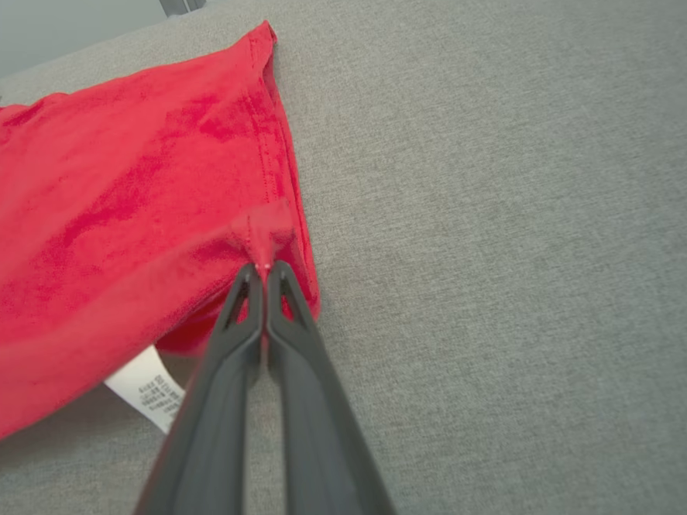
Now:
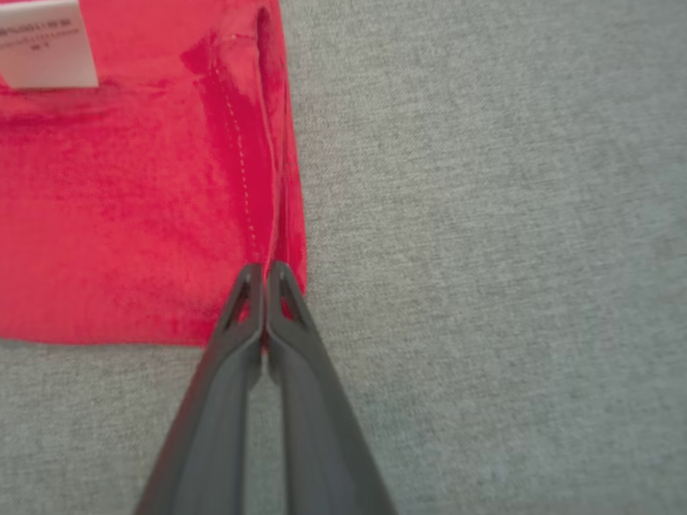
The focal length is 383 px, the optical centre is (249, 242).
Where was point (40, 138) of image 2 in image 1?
[162, 230]
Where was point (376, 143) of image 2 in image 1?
[352, 218]
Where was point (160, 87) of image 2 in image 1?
[227, 197]
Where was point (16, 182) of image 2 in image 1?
[150, 255]
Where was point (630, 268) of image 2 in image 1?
[516, 278]
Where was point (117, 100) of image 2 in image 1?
[203, 206]
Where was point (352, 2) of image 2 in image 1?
[336, 136]
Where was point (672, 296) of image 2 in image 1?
[547, 293]
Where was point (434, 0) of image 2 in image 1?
[386, 129]
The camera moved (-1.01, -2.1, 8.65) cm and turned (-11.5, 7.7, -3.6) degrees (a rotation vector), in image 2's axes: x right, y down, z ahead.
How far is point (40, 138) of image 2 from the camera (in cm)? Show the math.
In image 1: (162, 230)
Lens distortion: small
Corrected for the turn = (162, 230) rotated by (11.5, -7.7, 3.6) degrees = (106, 142)
Parallax in x = 106 − 40 = 66 px
Pixels from centre = 106 − 249 = -143 px
Depth = (focal length × move right − pixels from centre × move ahead) / parallax = (383 × (-1.01) − (-143) × 8.65) / 66 = (-386.83 − (-1236.95)) / 66 = 850.12 / 66 = 12.9 cm
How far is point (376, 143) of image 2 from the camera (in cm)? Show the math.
In image 1: (352, 218)
Lens distortion: small
Corrected for the turn = (352, 218) rotated by (11.5, -7.7, 3.6) degrees = (304, 146)
Parallax in x = 304 − 376 = -72 px
Pixels from centre = 304 − 249 = 55 px
Depth = (focal length × move right − pixels from centre × move ahead) / parallax = (383 × (-1.01) − 55 × 8.65) / (-72) = (-386.83 − 475.75) / (-72) = -862.58 / (-72) = 12.0 cm
